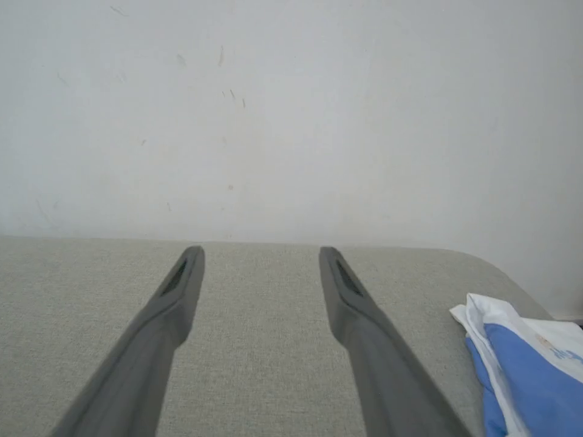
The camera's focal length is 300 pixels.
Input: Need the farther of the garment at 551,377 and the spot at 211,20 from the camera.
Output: The spot at 211,20
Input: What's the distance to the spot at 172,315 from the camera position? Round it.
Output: 0.08 m
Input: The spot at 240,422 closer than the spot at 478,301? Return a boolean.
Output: True
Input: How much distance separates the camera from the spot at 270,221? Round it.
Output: 0.61 m
